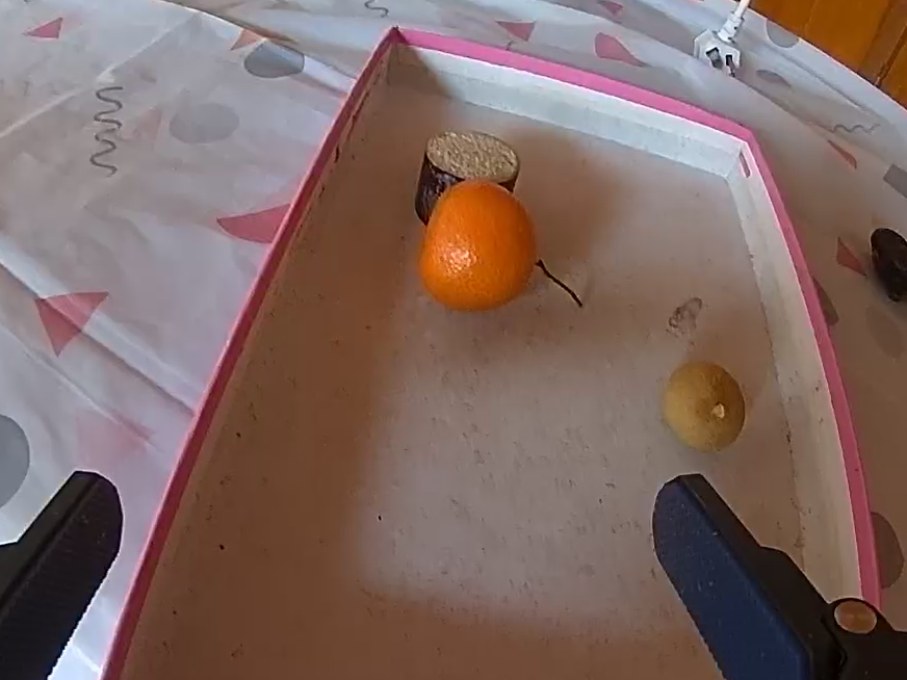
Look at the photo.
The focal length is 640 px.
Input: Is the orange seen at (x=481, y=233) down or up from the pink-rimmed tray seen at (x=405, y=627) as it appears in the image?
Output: up
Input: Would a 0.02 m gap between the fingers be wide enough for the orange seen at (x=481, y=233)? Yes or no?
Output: no
